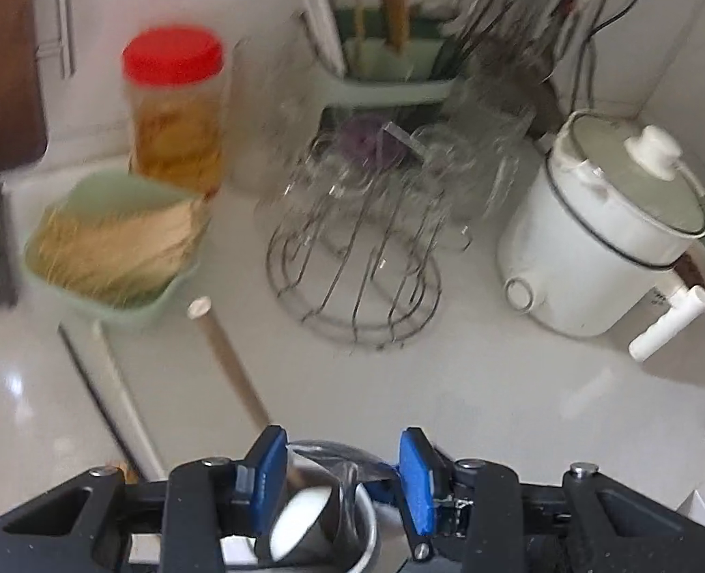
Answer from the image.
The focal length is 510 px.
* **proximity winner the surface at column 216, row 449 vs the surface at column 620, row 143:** surface at column 216, row 449
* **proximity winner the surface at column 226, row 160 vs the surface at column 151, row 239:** surface at column 151, row 239
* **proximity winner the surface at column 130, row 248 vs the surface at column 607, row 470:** surface at column 130, row 248
